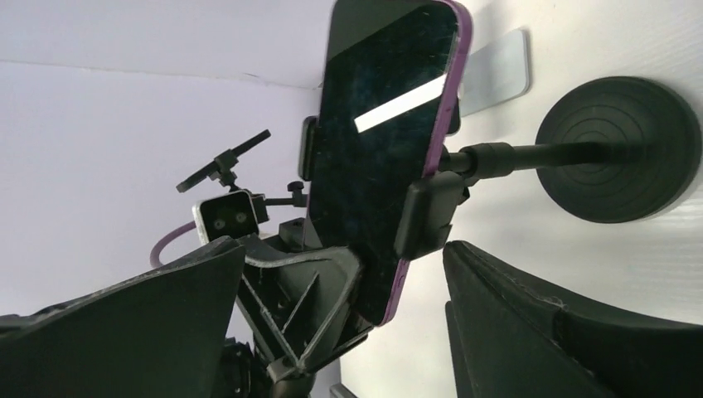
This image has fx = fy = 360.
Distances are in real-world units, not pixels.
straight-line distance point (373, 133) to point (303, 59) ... 70 cm
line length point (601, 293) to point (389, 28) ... 28 cm
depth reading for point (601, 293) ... 29 cm
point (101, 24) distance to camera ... 61 cm
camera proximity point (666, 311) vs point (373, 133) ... Point (373, 133)
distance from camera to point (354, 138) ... 16 cm
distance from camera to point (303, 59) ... 79 cm
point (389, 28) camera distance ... 14 cm
